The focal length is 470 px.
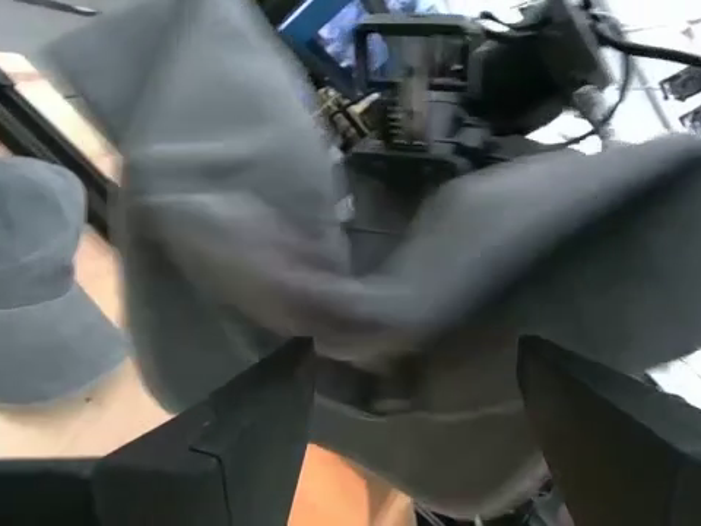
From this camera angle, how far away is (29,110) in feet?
1.818

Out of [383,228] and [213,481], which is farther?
[383,228]

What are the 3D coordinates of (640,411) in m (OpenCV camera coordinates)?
(0.042, 0.021, 0.066)

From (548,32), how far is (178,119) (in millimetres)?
215

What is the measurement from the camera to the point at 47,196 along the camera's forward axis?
376mm

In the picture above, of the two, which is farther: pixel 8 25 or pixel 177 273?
pixel 8 25

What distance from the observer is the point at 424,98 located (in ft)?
0.712

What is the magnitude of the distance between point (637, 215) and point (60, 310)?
1.337 ft

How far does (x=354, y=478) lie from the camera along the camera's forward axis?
65.9 cm

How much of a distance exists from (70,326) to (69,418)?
0.072m

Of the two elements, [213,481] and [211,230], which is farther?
[211,230]

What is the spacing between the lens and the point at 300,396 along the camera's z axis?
0.091m

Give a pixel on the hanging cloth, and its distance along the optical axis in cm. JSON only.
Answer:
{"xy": [263, 249], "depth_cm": 12.2}

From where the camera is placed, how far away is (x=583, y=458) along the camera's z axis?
78 mm

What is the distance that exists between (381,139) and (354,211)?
3.9cm

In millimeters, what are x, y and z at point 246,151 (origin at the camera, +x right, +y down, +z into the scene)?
(-28, -30, 126)

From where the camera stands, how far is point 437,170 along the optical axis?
21.9 centimetres

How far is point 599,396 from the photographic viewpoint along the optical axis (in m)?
0.073
